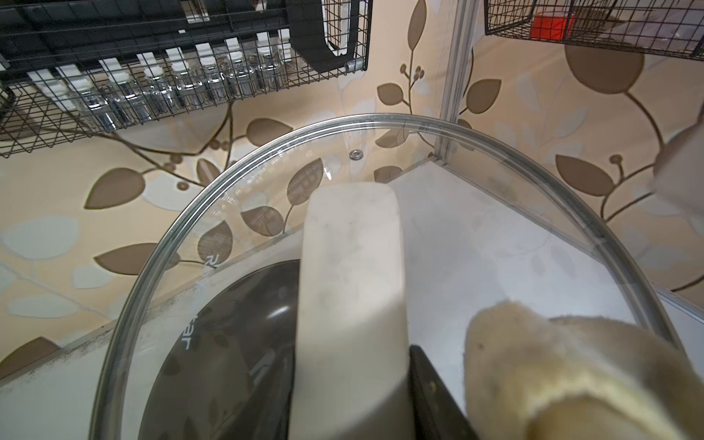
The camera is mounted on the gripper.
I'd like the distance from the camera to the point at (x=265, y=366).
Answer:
0.206 m
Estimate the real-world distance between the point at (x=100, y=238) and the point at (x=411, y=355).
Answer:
0.524 m
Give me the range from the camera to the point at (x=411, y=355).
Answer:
0.087 m
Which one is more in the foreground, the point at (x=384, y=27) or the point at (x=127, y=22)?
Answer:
The point at (x=127, y=22)
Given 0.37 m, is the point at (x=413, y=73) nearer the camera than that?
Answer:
No
